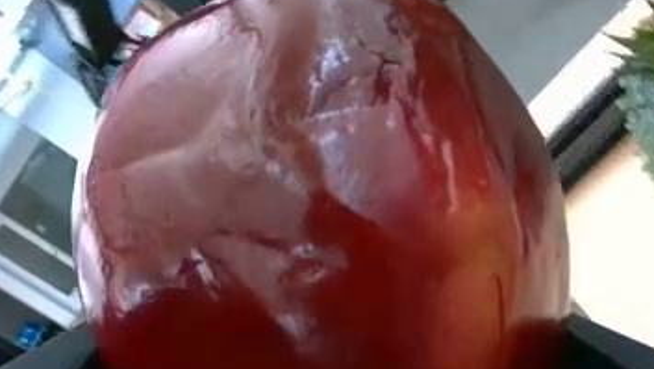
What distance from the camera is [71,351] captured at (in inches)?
3.09

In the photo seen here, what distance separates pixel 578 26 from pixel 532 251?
108.63 inches

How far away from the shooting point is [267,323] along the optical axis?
67 mm

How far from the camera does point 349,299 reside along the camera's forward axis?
0.066 m

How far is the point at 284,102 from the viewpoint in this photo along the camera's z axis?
72mm

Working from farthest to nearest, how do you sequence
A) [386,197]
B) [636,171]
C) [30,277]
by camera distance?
[30,277], [636,171], [386,197]

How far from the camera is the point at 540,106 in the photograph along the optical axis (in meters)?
0.747

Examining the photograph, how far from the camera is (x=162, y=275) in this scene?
6.9 centimetres

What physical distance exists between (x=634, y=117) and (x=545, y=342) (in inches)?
20.55

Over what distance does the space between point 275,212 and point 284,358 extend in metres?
0.017

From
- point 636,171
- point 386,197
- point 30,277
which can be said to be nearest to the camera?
point 386,197

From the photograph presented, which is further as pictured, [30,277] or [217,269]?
[30,277]

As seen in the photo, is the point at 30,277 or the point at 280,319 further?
the point at 30,277

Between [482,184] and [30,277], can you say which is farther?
[30,277]

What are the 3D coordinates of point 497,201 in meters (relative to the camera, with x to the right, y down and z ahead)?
(0.020, 0.002, 0.072)

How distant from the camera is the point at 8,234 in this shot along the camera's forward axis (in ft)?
13.680

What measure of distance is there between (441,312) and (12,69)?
4.854 metres

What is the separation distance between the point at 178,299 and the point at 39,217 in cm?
468.8

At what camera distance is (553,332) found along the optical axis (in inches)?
3.37

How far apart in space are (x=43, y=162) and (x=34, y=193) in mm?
243

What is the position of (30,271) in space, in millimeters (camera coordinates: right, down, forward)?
(-2218, 647, 4235)

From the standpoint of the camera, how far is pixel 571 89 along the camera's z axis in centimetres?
71.5

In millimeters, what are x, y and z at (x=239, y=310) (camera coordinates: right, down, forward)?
(-10, 14, 67)
